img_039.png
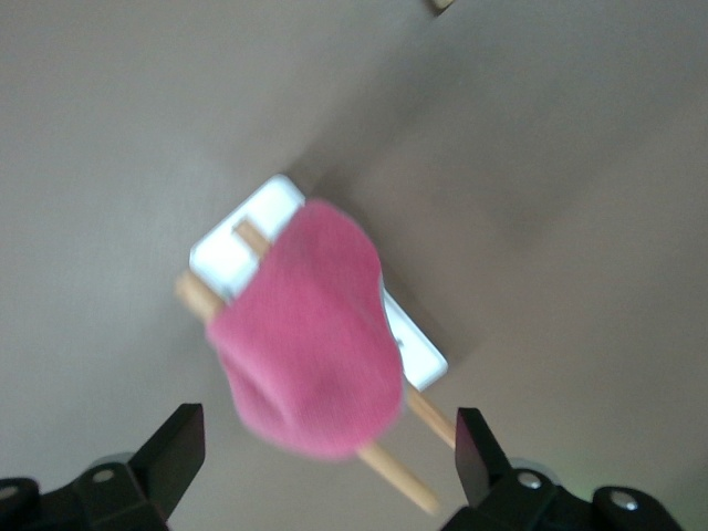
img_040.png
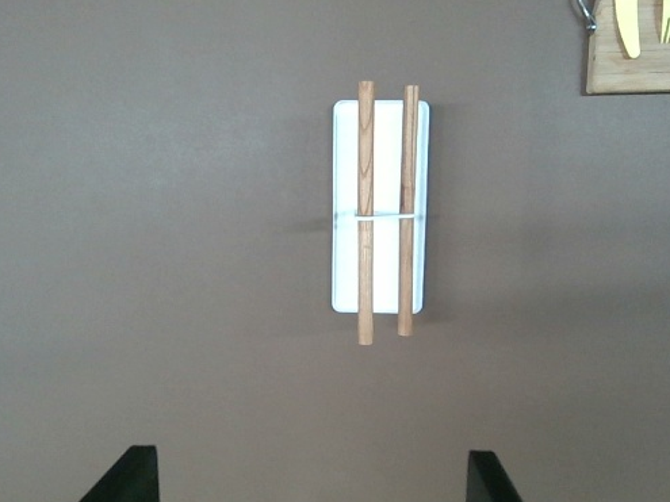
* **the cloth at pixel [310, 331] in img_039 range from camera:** 246 mm
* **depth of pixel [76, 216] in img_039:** 332 mm
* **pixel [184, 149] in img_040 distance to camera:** 613 mm
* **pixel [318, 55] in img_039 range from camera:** 318 mm
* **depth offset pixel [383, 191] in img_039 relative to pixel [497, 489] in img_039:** 254 mm
